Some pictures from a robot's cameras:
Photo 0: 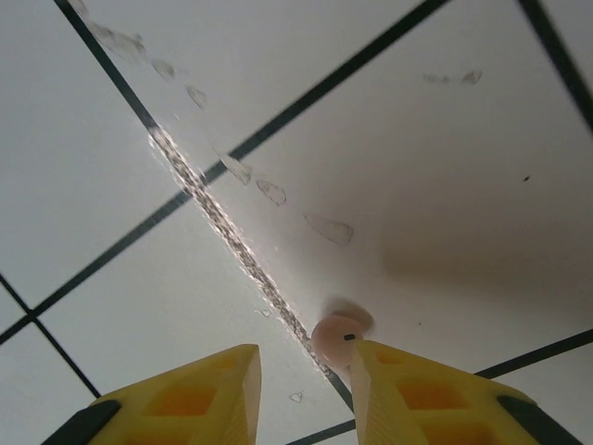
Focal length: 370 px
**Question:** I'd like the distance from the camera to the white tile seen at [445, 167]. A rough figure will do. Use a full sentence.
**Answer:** The distance between the camera and the white tile seen at [445, 167] comes out to 10 centimetres.

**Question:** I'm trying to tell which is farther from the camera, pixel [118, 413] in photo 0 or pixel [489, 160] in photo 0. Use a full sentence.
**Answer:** Of the pair pixel [118, 413] in photo 0 and pixel [489, 160] in photo 0, the one farther out is pixel [489, 160] in photo 0.

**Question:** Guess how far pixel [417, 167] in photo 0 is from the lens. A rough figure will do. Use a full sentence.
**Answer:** The z-distance from the camera to pixel [417, 167] in photo 0 is 10 centimetres.

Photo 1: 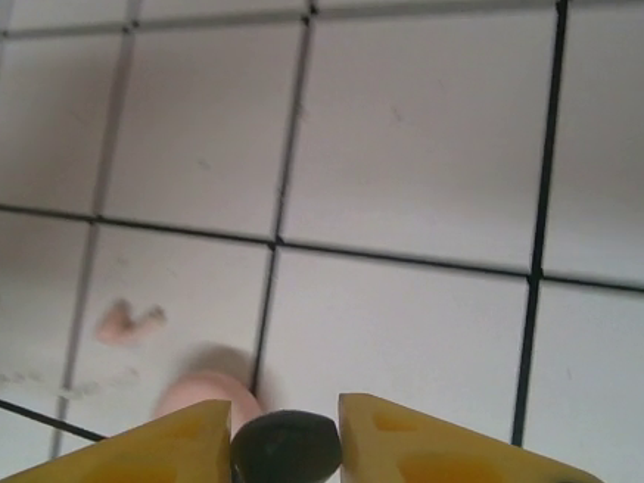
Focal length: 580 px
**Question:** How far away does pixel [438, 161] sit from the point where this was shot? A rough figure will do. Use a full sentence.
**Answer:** In this image, the depth of pixel [438, 161] is roughly 22 centimetres.

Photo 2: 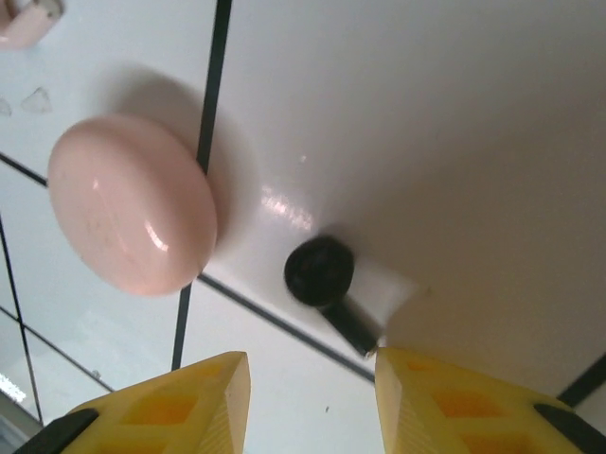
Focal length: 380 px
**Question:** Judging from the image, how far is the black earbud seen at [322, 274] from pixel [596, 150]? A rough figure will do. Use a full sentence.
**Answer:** The black earbud seen at [322, 274] and pixel [596, 150] sit about 5 centimetres from each other.

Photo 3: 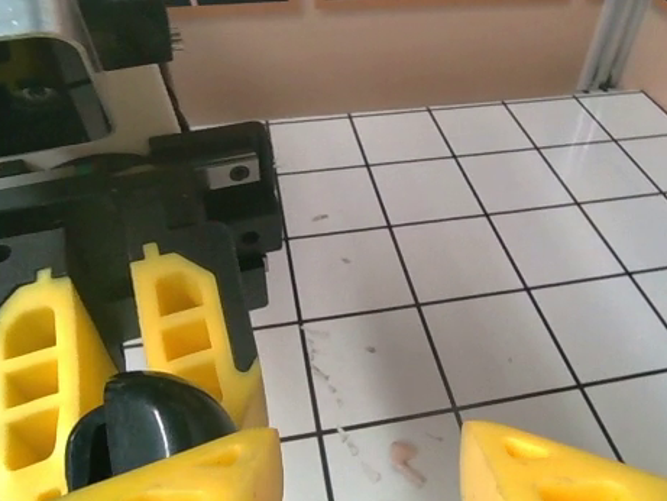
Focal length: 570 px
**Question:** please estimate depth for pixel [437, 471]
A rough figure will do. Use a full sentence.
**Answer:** The distance between the lens and pixel [437, 471] is 38 centimetres.

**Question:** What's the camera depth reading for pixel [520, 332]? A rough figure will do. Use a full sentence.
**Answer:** From where the picture was taken, pixel [520, 332] is about 46 centimetres away.

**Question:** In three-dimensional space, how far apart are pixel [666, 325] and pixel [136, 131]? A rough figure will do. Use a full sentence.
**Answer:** The real-world distance between pixel [666, 325] and pixel [136, 131] is approximately 46 centimetres.

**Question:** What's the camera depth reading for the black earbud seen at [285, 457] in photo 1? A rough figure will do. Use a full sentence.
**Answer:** The black earbud seen at [285, 457] in photo 1 has a depth from the camera of 10 centimetres.

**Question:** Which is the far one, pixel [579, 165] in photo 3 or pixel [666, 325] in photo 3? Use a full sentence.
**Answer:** Ranking pixel [579, 165] in photo 3 and pixel [666, 325] in photo 3 by depth, the farther comes out as pixel [579, 165] in photo 3.

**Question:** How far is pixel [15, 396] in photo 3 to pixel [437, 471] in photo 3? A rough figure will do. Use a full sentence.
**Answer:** Between pixel [15, 396] in photo 3 and pixel [437, 471] in photo 3, the distance is 31 centimetres.

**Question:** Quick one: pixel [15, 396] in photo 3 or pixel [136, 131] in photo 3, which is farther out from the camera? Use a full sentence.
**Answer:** Looking at pixel [136, 131] in photo 3 and pixel [15, 396] in photo 3, the one further back is pixel [136, 131] in photo 3.

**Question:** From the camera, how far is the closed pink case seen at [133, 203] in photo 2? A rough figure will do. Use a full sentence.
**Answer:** The range from the camera to the closed pink case seen at [133, 203] in photo 2 is 9 centimetres.

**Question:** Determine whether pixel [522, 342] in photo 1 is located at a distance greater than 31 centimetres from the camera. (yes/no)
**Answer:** no

